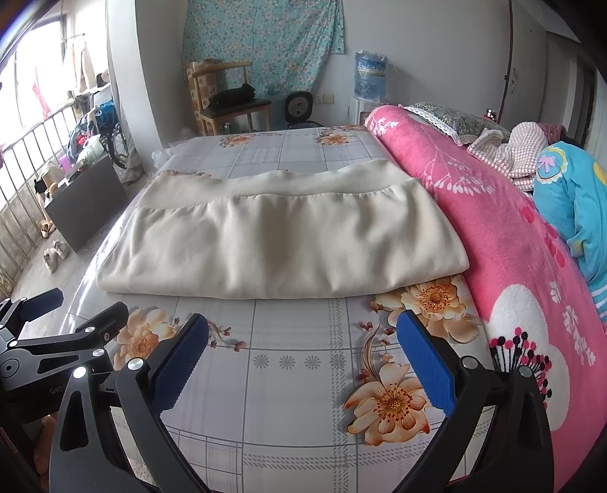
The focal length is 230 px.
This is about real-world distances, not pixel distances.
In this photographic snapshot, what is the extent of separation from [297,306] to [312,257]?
57 mm

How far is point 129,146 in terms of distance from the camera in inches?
55.24

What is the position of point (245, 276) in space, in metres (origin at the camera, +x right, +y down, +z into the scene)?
(-0.058, 0.027, 0.237)

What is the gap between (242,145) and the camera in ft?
1.87

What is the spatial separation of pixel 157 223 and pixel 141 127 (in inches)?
65.19

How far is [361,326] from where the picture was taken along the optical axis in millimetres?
225

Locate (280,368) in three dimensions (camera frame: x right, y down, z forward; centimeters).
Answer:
(-1.9, 11.0, 19.9)

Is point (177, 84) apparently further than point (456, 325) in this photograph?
Yes

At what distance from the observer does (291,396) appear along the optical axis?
18.0 centimetres

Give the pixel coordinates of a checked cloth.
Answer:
(512,152)

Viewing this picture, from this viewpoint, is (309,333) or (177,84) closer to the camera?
(309,333)

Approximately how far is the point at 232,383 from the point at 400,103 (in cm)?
222.7

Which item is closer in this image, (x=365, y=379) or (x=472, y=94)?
(x=365, y=379)

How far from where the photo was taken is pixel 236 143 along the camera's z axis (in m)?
0.58

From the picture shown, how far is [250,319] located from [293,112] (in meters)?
1.73

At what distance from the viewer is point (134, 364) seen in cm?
6.1

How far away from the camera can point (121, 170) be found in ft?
5.01

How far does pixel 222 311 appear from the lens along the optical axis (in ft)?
0.79
